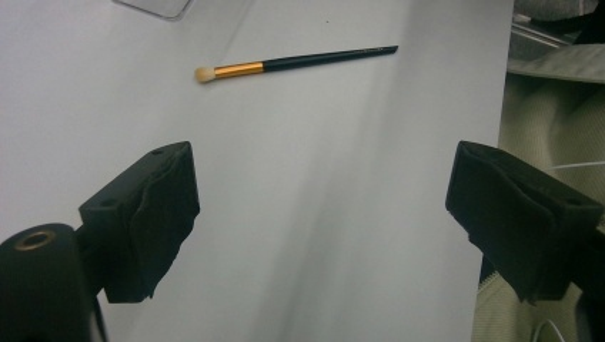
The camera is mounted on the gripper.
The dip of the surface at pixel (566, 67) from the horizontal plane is 48°.
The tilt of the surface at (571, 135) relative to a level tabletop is 79°.
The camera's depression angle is 70°.
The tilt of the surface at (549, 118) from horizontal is 13°.
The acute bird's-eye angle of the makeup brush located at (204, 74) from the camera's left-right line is 14°.
